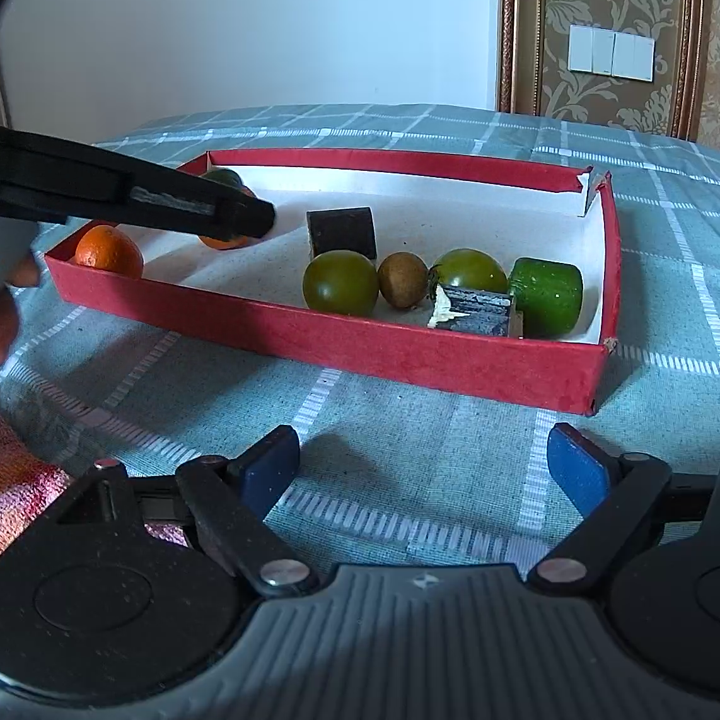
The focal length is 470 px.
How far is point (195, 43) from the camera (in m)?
0.778
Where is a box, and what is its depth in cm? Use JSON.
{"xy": [429, 352], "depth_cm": 16.8}
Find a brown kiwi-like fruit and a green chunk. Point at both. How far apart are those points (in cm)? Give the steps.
Brown kiwi-like fruit: at (402, 279), depth ≈ 21.4 cm
Green chunk: at (546, 289), depth ≈ 19.2 cm
Gap across the image ≈ 6.1 cm
Depth gap = 21.4 - 19.2 = 2.2 cm
Straight-line distance = √(gap across the image² + depth gap²) = √(6.1² + 2.2²) = 6.5 cm
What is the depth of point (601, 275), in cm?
23.5
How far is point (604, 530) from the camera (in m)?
0.065
